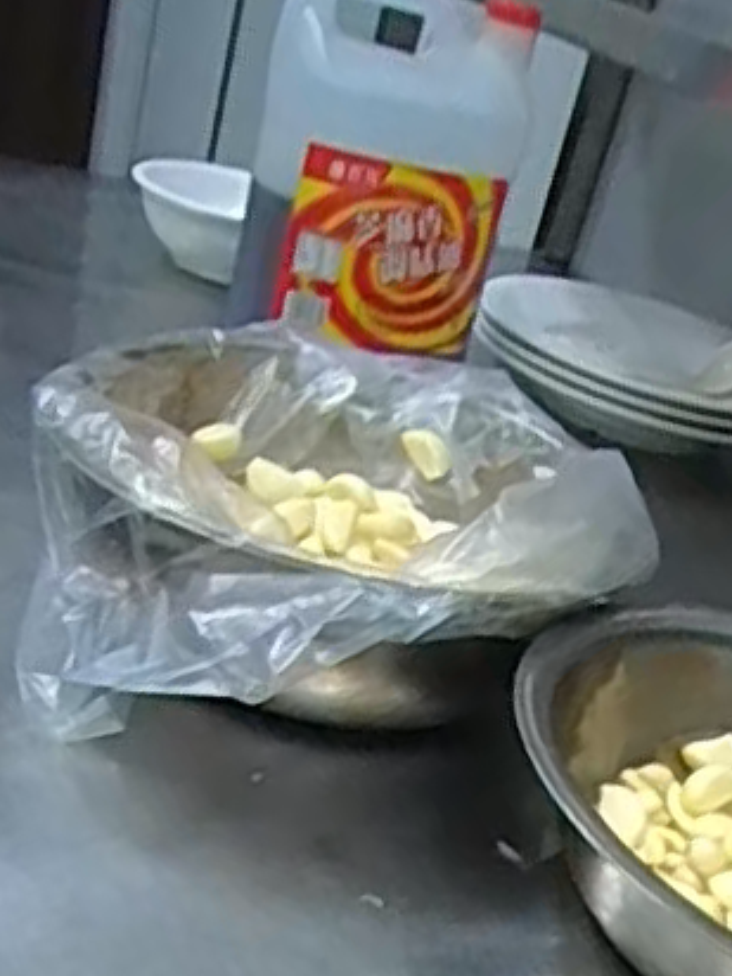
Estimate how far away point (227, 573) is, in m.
0.600
